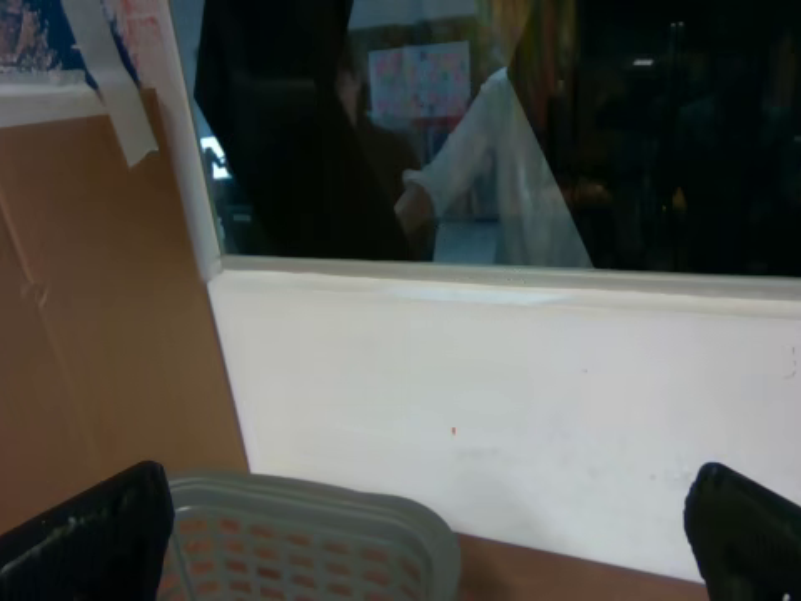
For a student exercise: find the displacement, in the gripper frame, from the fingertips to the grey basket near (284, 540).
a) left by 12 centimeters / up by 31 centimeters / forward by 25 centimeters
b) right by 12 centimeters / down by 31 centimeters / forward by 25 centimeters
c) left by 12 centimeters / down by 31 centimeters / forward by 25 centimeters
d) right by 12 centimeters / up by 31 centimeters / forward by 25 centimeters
c) left by 12 centimeters / down by 31 centimeters / forward by 25 centimeters

